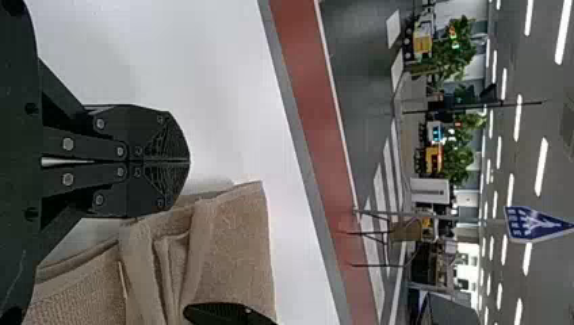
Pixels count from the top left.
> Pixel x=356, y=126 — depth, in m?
It's 3.916 metres away.
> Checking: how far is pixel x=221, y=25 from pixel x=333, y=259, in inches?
It comes to 118.6 inches.
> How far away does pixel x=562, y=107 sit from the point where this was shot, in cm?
477.8 centimetres.
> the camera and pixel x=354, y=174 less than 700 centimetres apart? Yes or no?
Yes.
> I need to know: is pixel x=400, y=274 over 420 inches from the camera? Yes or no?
No.
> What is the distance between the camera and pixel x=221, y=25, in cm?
Around 34.4 centimetres.
